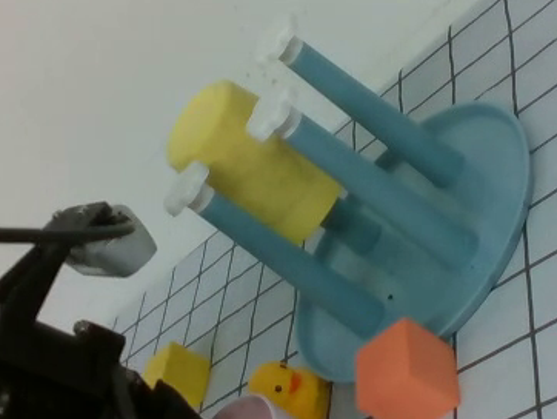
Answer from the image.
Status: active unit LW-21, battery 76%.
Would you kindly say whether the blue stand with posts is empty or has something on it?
The blue stand has a large yellow object on it.
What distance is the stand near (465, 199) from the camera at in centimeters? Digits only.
50.5
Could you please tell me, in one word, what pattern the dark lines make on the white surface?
Grid
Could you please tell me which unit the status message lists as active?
The active unit is LW-21.
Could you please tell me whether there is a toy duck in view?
Yes, there is.
